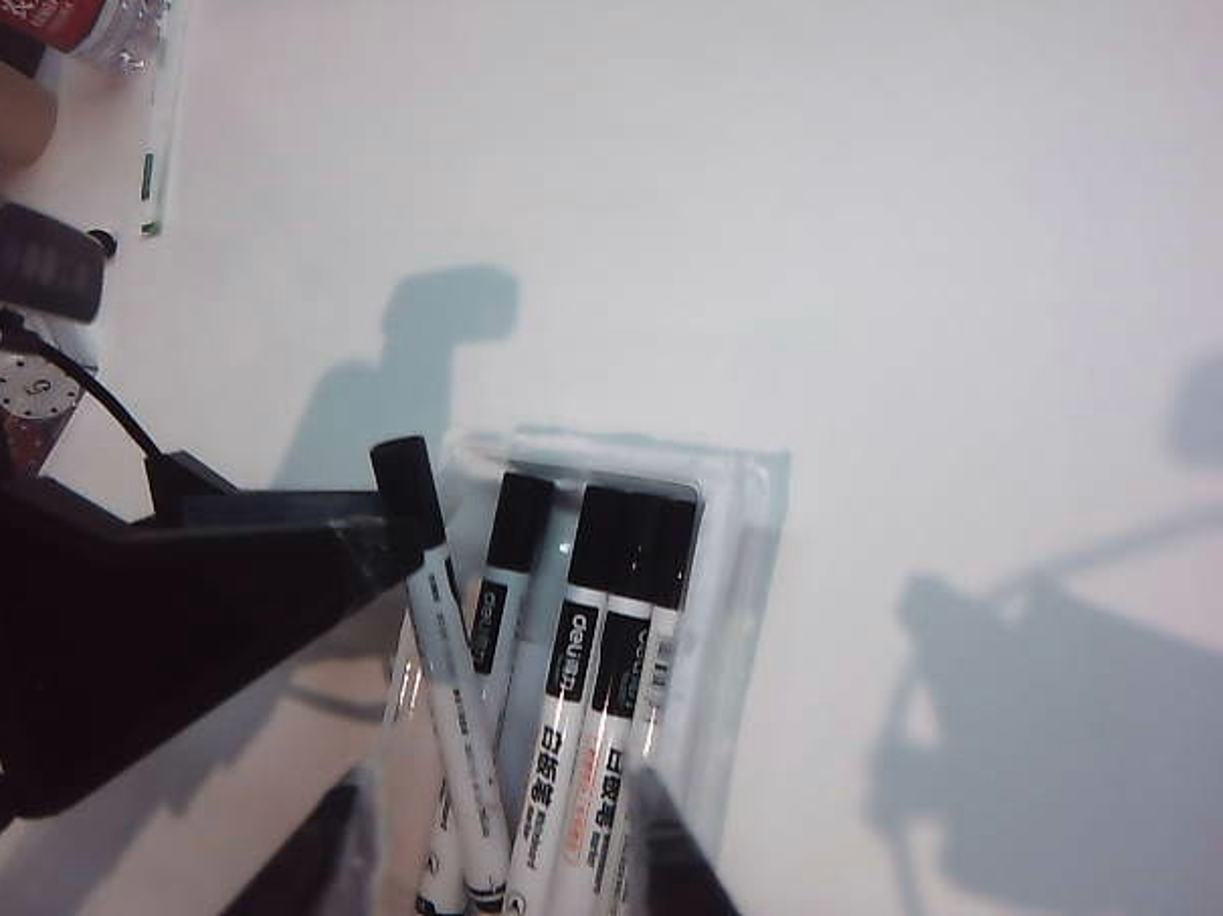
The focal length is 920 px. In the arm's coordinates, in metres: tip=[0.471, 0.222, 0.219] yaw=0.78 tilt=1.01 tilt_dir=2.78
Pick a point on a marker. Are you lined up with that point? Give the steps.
Marker: pixel (524, 502)
Spot straight below the gripper: (937, 769)
Error right in the image ≈ -0.116 m
Error up in the image ≈ 0.076 m
Image right, in the arm's axes = (cos(yaw), sin(yaw)) = (cos(0.78), sin(0.78)) = (0.711, 0.703)
Image up, in the arm's axes = (-sin(yaw), cos(yaw)) = (-0.703, 0.711)
Move = error right · image right + error up · image up = -0.116 · (0.711, 0.703) + 0.076 · (-0.703, 0.711) = (-0.136, -0.028) m
New position = tip + move = (0.471, 0.222) + (-0.136, -0.028) = (0.335, 0.194) m
Length of the move = √((-0.136)² + (-0.028)²) = 0.139 m
Lined up (within 0.02 m)? 0.139 ≥ 0.02, so no
